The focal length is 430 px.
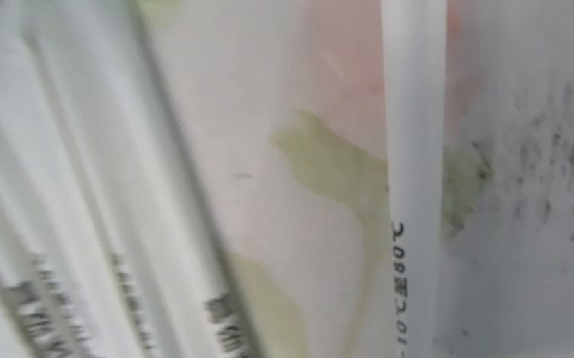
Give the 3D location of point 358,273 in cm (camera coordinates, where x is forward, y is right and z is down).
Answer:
(11.0, 1.9, 2.3)

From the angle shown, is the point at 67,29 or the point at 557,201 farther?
the point at 67,29

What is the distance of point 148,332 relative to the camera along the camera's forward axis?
0.396 ft

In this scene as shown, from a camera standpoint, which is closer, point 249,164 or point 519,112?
point 519,112

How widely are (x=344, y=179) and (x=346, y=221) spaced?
1.0 centimetres

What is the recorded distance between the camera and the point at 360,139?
105 mm

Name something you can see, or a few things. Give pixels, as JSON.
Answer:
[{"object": "single straw", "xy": [413, 123]}]

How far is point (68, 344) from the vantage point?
0.436 feet

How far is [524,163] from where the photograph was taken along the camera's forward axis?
0.094 metres

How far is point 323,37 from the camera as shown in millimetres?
104

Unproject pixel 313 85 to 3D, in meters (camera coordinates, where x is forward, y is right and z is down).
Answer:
(0.106, 0.008, -0.021)

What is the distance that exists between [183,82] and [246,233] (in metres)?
0.038

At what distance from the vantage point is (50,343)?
0.134 m

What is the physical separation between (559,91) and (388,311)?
68 mm

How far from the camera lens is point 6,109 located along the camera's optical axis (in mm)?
127

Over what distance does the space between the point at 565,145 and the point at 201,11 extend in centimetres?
9.3

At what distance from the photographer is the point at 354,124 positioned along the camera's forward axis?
0.344ft
